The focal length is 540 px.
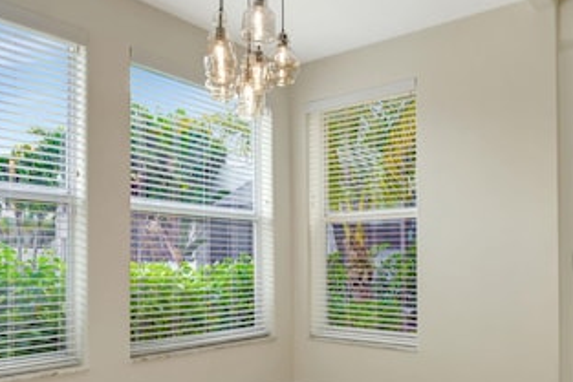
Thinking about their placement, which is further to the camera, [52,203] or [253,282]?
[253,282]

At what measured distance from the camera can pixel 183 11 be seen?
3717mm

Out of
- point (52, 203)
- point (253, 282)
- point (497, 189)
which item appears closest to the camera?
point (52, 203)

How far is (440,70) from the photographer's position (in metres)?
3.93

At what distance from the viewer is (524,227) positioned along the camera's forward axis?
11.4ft

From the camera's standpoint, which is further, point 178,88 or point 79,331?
point 178,88

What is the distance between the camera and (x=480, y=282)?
3595 mm

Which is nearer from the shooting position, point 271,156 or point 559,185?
point 559,185

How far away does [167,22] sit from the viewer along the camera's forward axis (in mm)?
3724

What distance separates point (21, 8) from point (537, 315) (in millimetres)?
3438

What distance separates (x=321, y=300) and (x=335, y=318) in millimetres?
192

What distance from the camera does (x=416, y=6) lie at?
3.70 metres

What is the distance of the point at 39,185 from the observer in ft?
9.61

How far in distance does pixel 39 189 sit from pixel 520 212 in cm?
288

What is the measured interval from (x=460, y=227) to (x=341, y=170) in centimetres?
110

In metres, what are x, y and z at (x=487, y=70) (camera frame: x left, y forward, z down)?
(-1.31, 3.72, -0.77)

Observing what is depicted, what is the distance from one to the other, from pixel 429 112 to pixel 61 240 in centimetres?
259

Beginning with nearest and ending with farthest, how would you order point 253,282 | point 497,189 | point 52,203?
point 52,203 → point 497,189 → point 253,282

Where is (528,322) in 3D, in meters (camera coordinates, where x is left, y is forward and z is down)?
(-1.51, 3.38, 0.84)

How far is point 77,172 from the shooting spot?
3088mm

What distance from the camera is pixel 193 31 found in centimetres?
391

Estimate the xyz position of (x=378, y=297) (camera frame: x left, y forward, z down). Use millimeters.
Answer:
(-699, 4128, 826)

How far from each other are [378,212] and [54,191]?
2.33 meters
